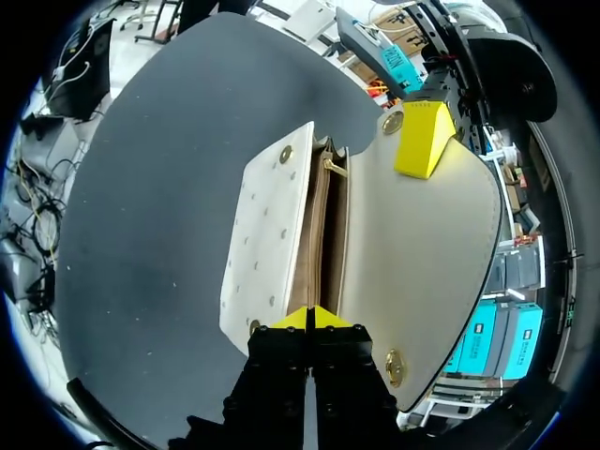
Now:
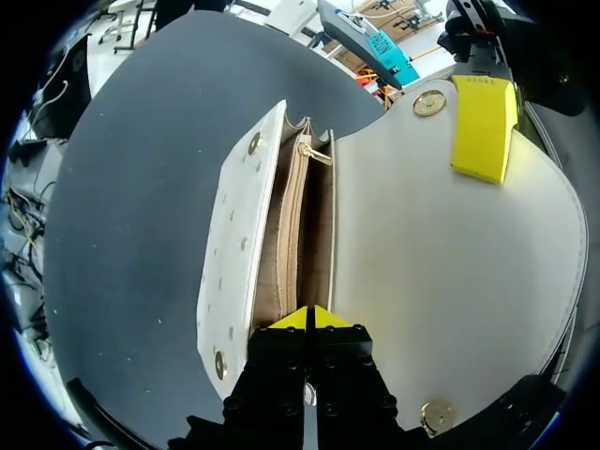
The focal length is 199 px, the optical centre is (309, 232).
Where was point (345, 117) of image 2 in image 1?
[354, 129]
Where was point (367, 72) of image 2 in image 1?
[379, 84]
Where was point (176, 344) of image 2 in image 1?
[189, 320]
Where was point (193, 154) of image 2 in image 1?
[220, 150]
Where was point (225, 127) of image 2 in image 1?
[249, 129]
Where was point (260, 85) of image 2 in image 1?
[280, 94]
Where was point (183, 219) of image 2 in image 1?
[208, 207]
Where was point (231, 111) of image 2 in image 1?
[254, 115]
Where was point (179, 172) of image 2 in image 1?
[207, 165]
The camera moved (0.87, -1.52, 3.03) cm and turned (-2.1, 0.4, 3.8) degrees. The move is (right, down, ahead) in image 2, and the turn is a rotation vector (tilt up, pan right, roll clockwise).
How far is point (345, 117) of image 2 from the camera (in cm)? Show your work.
Match in image 1: (354, 129)
Lens distortion: too large to triangulate
Estimated depth ≈ 37.8 cm
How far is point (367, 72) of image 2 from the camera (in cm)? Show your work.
Match in image 1: (379, 84)
Lens distortion: too large to triangulate
Estimated depth ≈ 215.0 cm
